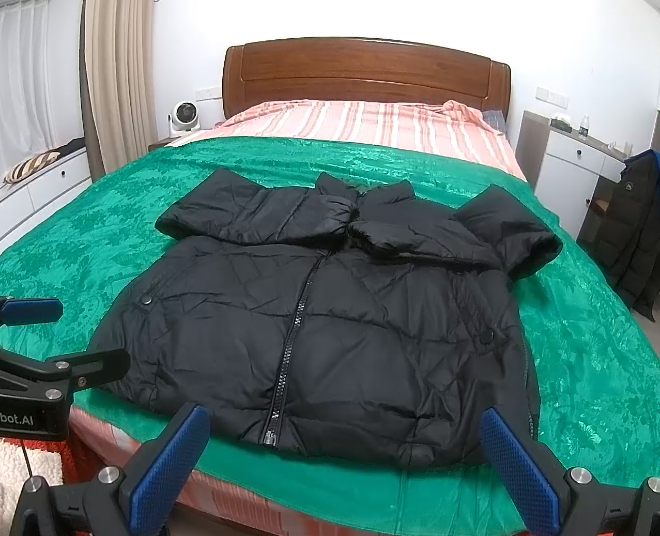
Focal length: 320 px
depth from camera for the spot at pixel <389, 363>
Answer in a sentence. The image puts the spot at pixel <389, 363> at a depth of 26.5 centimeters.
Between the spot at pixel <537, 76> and the spot at pixel <405, 158>, how far is it? Answer in a sentence. A straight line from the spot at pixel <405, 158> to the spot at pixel <537, 76> would be 148.9 centimeters long.
The spot at pixel <390, 525> or the spot at pixel <405, 158>, which one's closer? Answer in a sentence. The nearer to the camera, of the spot at pixel <405, 158> and the spot at pixel <390, 525>, is the spot at pixel <390, 525>.
is the spot at pixel <238, 459> behind the spot at pixel <537, 76> depth-wise
Reply YES or NO. NO
